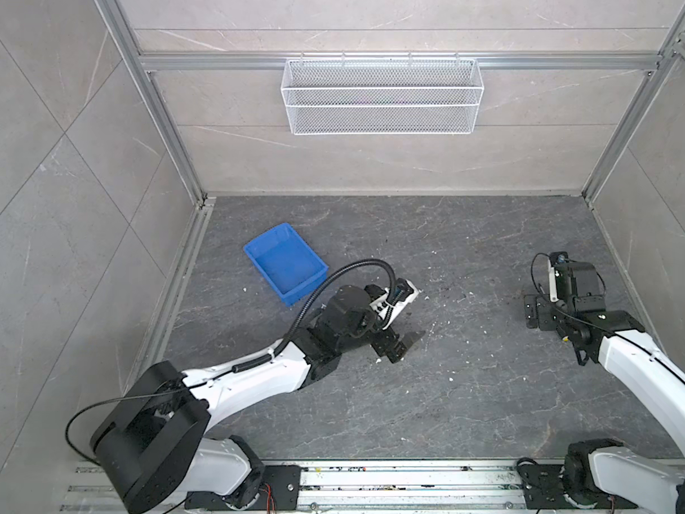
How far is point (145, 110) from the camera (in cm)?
100.6
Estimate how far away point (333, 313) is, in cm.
64.2
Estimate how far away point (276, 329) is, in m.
0.961
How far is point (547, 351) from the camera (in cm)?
92.4
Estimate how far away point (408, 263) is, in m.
1.078
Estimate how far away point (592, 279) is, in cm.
66.4
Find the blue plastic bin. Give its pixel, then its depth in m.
(295, 271), 1.076 m
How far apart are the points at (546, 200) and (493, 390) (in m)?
0.618
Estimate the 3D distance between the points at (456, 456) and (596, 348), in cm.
36.6
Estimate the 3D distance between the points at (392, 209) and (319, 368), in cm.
65.9
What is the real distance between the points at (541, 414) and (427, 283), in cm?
37.6
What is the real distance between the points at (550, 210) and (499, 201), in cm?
14.7
